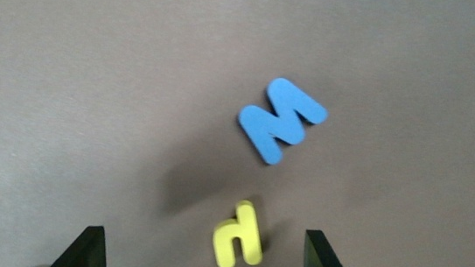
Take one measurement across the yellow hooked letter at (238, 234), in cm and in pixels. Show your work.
Real size ~ 2.4 cm
Endpoints: (212, 239), (259, 231)
Size in pixels = sqrt((259 - 212)**2 + (239 - 231)**2) = 48 px
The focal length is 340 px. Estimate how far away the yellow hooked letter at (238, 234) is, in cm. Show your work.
Depth = focal length * real size / size in pixels = 340 * 2.4 / 48 = 17.0 cm
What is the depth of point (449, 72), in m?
0.170
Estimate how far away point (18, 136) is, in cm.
17.3
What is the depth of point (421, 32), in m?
0.167
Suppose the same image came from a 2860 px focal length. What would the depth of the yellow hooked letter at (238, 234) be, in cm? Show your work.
Depth = focal length * real size / size in pixels = 2860 * 2.4 / 48 = 143.0 cm
